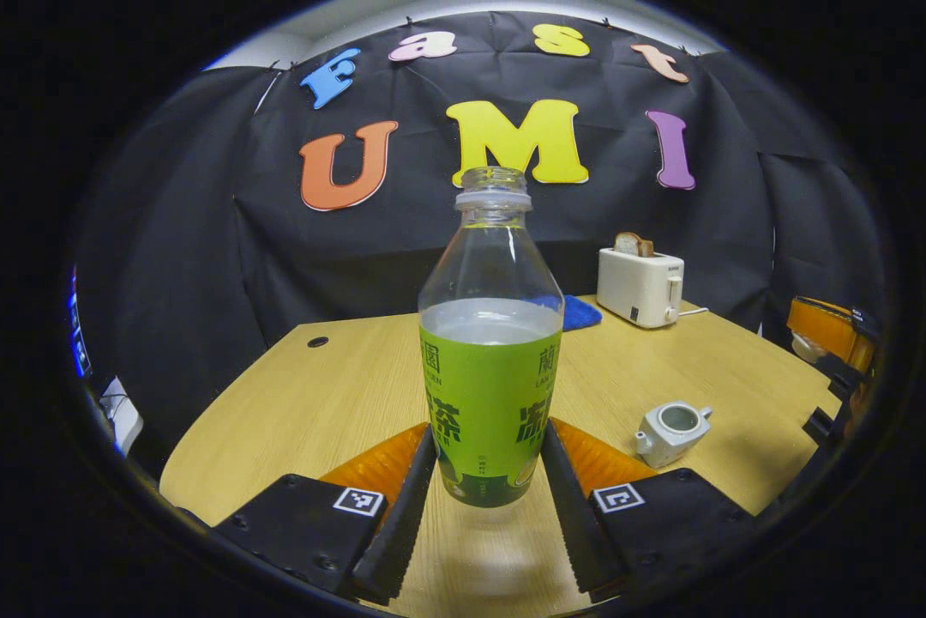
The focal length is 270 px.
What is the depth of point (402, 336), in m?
0.522
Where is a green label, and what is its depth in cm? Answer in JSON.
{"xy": [486, 380], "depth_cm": 9.1}
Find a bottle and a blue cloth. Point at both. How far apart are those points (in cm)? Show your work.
Bottle: pixel (490, 294), depth ≈ 9.0 cm
Blue cloth: pixel (581, 314), depth ≈ 53.4 cm
Gap in the image plane ≈ 19.7 cm
Depth gap = 53.4 - 9.0 = 44.4 cm
Distance = sqrt(gap in the image plane^2 + depth gap^2) = sqrt(19.7^2 + 44.4^2) = 48.6 cm
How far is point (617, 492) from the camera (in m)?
0.065
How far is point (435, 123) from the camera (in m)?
0.514
